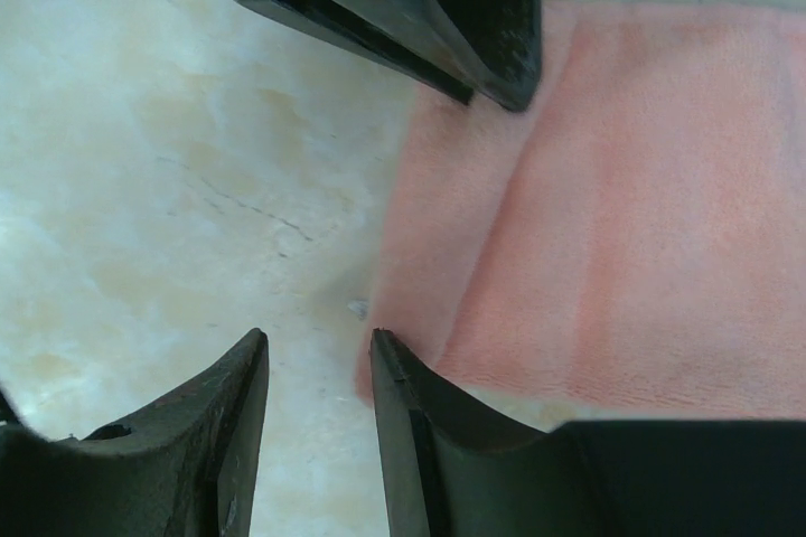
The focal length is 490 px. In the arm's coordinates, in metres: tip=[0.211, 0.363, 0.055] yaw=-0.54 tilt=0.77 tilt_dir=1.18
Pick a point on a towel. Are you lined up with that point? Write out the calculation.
Towel: at (593, 280)
Where the gripper would land, going straight down: (339, 312)
Error right in the picture ≈ 0.087 m
Error up in the picture ≈ 0.016 m
Picture right, in the arm's axes = (cos(yaw), sin(yaw)) = (cos(-0.54), sin(-0.54)) = (0.858, -0.514)
Picture up, in the arm's axes = (-sin(yaw), cos(yaw)) = (0.514, 0.858)
Move = error right * picture right + error up * picture up = 0.087 * (0.858, -0.514) + 0.016 * (0.514, 0.858) = (0.083, -0.031) m
Target = tip + move = (0.211, 0.363) + (0.083, -0.031) = (0.294, 0.332) m
Distance to move = sqrt(0.083^2 + (-0.031)^2) = 0.089 m
Lined up (within 0.02 m)? 0.089 >= 0.02, so no
